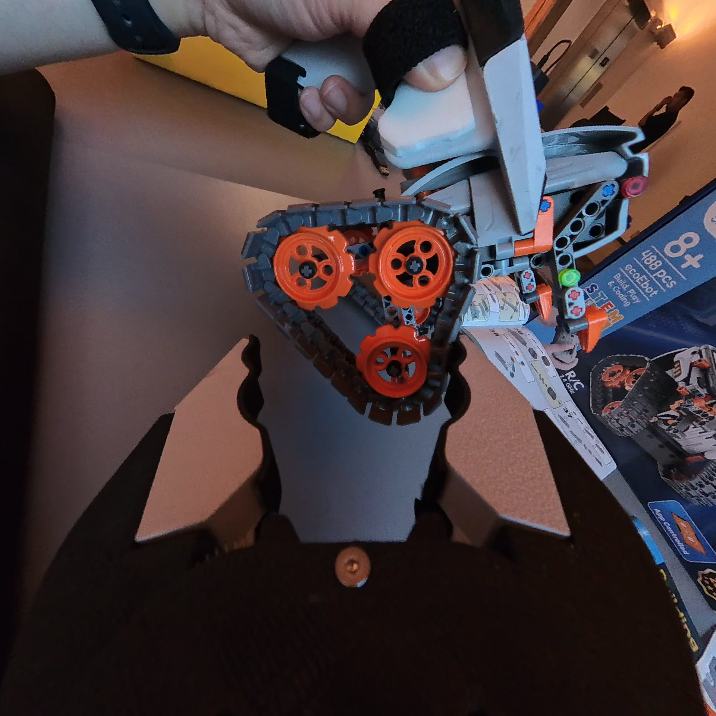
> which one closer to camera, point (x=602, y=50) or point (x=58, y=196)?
point (x=58, y=196)
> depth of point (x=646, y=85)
4807 mm
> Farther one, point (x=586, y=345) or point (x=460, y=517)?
point (x=586, y=345)
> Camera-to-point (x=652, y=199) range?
4667 mm
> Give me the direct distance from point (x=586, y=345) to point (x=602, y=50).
7899 mm
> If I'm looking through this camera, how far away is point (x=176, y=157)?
253 mm
